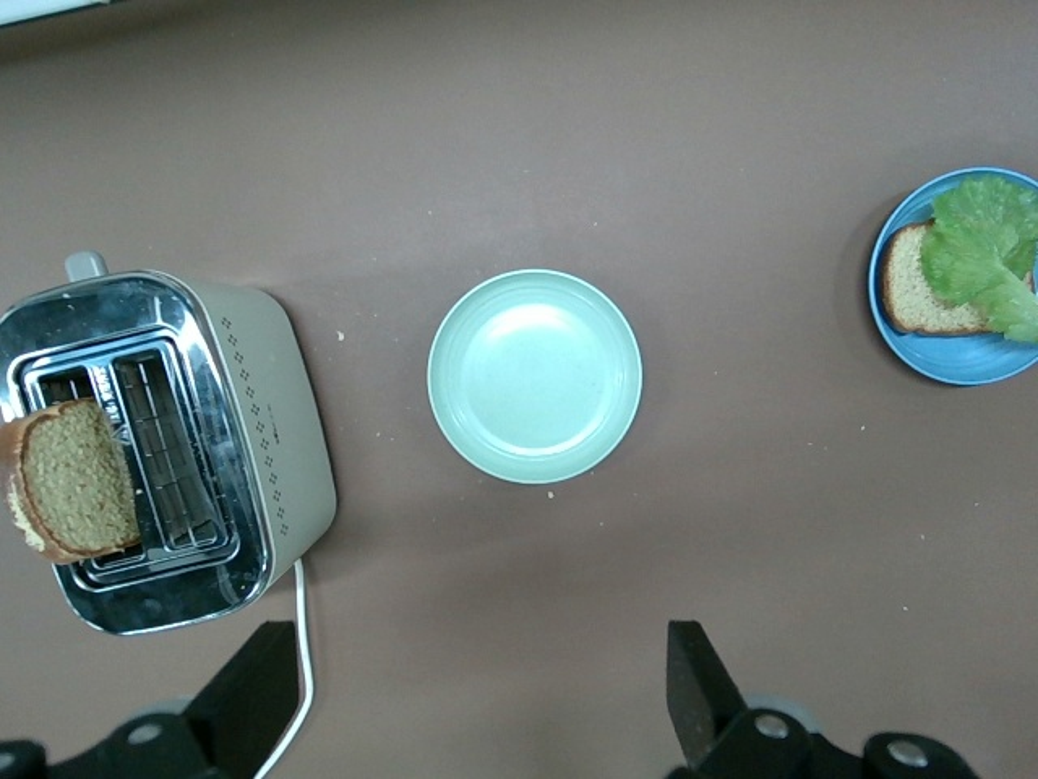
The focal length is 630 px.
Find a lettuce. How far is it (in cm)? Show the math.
Position in the image: (982, 239)
Edge pixels: (979, 176), (979, 310)
Apparent span = 310 − 176 = 134 px
Actual span ≈ 12.4 cm
Depth = focal length × actual span / apparent span = 630 × 12.4 / 134 = 58.3 cm
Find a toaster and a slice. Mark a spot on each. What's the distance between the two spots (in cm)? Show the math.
Toaster: at (192, 365), depth ≈ 42.1 cm
Slice: at (67, 486), depth ≈ 40.7 cm
Offset across the image ≈ 10.9 cm
Depth offset = 42.1 − 40.7 = 1.4 cm
Total distance = √(offset across the image² + depth offset²) = √(10.9² + 1.4²) = 11.0 cm
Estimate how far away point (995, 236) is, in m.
0.561
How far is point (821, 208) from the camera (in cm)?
59.4
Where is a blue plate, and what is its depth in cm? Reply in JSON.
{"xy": [946, 357], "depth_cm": 59.7}
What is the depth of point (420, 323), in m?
0.601
